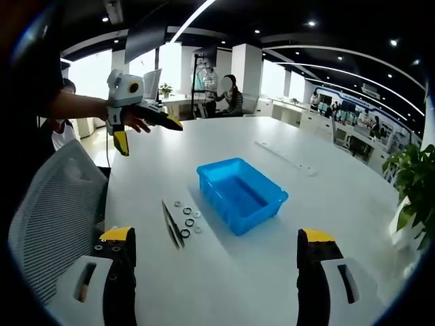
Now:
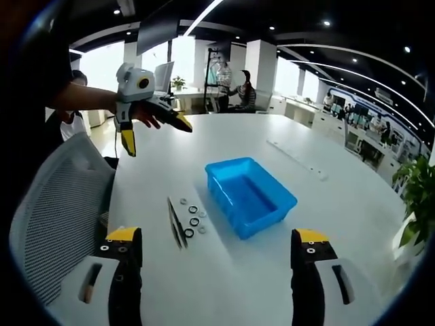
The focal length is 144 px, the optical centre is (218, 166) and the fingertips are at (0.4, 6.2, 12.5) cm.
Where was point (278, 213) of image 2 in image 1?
[270, 208]
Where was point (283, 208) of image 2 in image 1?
[274, 203]
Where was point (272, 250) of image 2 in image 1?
[267, 244]
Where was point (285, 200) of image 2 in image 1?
[276, 195]
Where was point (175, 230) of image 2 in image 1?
[171, 231]
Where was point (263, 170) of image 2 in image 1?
[253, 170]
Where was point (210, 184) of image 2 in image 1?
[202, 185]
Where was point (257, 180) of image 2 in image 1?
[248, 179]
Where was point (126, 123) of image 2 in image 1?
[118, 125]
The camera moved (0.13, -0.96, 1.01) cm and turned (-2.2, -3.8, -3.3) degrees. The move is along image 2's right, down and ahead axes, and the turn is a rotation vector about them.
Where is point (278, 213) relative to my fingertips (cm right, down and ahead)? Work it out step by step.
Same point in image 1: (270, 208)
Lens distortion: small
Corrected for the turn = (270, 208) rotated by (2.2, 3.8, 3.3) degrees = (278, 206)
Shift in y = 206 - 213 = -7 px, too small to triangulate
Estimated depth ≈ 20.8 cm
Right of the camera ≈ 9.6 cm
Down from the camera ≈ 7.6 cm
Offset = (right, down, depth) - fingertips = (9.6, 7.6, 20.8) - (0.4, 6.2, 12.5) = (9.2, 1.4, 8.3) cm
Would closing now pinch that exact spot? no
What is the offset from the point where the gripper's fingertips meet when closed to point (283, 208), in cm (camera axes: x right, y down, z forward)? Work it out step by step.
Same point in image 1: (274, 203)
Lens distortion: small
Corrected for the turn = (274, 203) rotated by (2.2, 3.8, 3.3) degrees = (283, 202)
Shift in y = 202 - 208 = -6 px, too small to triangulate
Estimated depth ≈ 21.5 cm
Right of the camera ≈ 10.7 cm
Down from the camera ≈ 7.1 cm
Offset = (right, down, depth) - fingertips = (10.7, 7.1, 21.5) - (0.4, 6.2, 12.5) = (10.3, 0.9, 9.0) cm
Would closing now pinch that exact spot? no
